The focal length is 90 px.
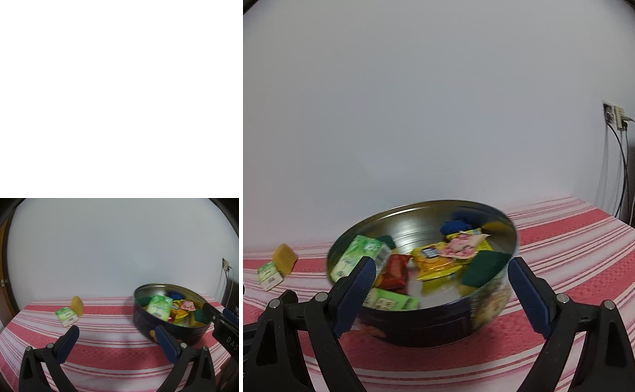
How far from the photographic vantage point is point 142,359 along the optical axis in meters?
0.143

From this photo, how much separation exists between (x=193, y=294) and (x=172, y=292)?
9.5 cm

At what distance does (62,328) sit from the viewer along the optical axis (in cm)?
22.1

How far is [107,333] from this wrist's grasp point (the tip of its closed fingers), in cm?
9.6

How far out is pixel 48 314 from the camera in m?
0.285

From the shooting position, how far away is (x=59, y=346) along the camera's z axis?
0.061m

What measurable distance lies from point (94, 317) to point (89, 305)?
87 mm

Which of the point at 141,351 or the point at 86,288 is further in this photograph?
the point at 86,288

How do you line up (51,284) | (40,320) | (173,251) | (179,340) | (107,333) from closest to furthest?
(179,340) → (107,333) → (40,320) → (173,251) → (51,284)

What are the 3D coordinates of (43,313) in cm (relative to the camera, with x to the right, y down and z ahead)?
(-30.5, 5.4, 28.7)

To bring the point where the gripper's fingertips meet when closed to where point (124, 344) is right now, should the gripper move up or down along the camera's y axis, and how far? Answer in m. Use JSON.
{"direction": "down", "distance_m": 0.061}

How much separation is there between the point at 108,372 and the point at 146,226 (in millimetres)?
461

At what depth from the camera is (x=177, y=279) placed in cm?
36.1

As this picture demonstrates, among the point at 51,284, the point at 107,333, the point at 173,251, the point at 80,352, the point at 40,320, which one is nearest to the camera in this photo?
the point at 80,352

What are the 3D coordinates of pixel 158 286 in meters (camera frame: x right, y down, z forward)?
(0.169, -0.054, 0.334)

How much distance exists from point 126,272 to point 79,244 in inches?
9.10

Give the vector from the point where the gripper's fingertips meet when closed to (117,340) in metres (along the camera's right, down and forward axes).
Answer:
(0.003, 0.056, 0.061)

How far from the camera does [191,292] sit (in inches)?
10.52

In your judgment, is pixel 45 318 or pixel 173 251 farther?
pixel 173 251

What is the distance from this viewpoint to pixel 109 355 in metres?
0.157

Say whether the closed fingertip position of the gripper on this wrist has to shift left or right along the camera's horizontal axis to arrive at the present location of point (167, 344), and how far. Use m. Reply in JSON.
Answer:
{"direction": "right", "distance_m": 0.049}

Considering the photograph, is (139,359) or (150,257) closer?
(139,359)

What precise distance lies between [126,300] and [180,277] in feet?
0.968

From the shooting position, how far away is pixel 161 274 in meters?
0.355

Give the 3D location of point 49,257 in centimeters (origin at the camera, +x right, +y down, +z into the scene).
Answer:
(-31.8, -20.7, 31.4)

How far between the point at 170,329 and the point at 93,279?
13.17 inches

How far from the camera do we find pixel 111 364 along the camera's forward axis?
5.45 inches
